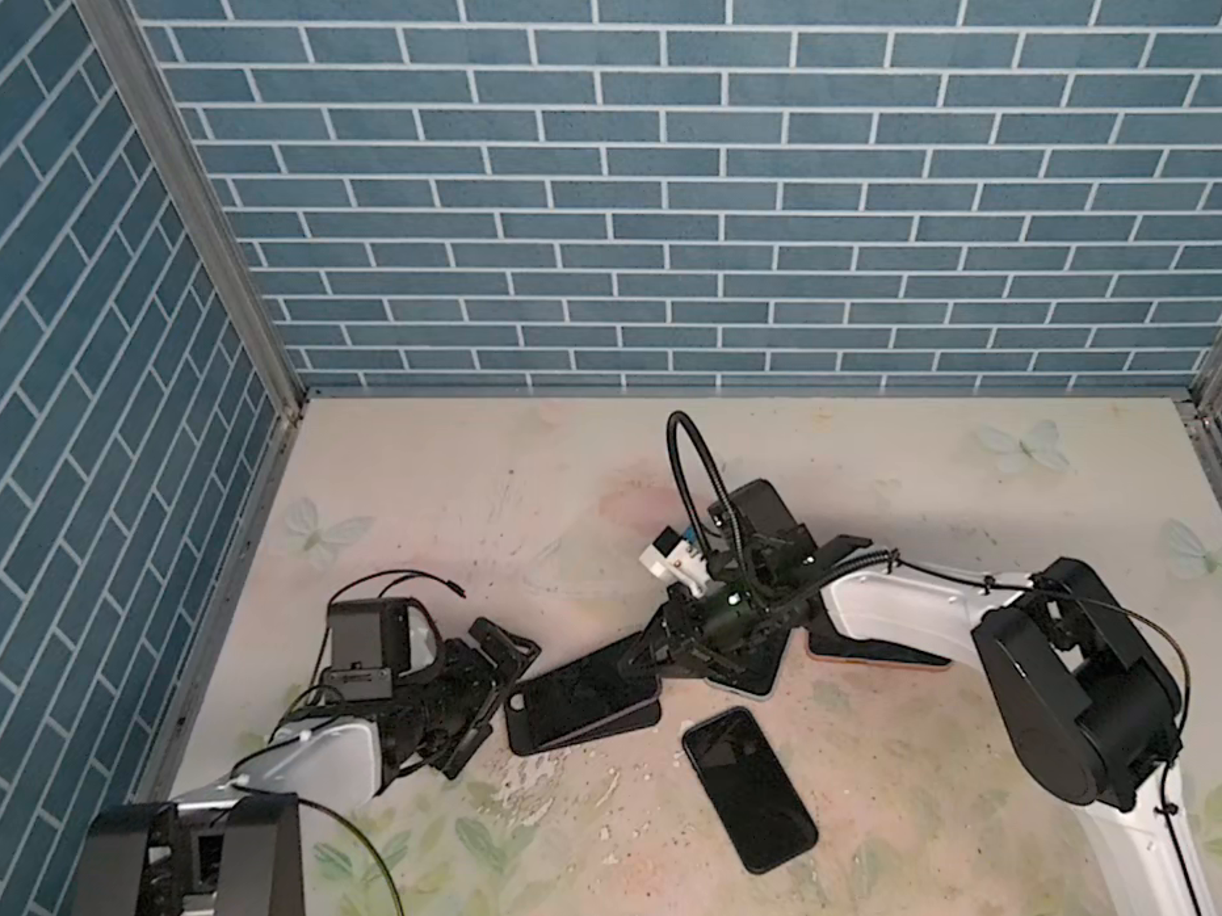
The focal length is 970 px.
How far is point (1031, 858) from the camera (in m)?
0.871
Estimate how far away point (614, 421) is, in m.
1.221
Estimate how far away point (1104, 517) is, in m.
1.124
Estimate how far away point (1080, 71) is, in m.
0.946
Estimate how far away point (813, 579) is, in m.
0.756
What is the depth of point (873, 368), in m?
1.245
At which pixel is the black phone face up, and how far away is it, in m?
(755, 803), 0.892 m
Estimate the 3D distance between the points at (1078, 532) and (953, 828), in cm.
39.4
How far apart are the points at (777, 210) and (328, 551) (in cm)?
62.9
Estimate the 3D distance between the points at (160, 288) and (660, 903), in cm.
78.6
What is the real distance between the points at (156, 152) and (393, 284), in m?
0.266
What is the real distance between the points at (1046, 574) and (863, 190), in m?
0.569
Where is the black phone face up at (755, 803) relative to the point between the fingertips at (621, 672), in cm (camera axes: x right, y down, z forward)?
12.6, 11.5, -2.9
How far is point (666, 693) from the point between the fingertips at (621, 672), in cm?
7.2
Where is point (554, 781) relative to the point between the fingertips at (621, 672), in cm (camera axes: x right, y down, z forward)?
-6.3, 10.2, -0.7
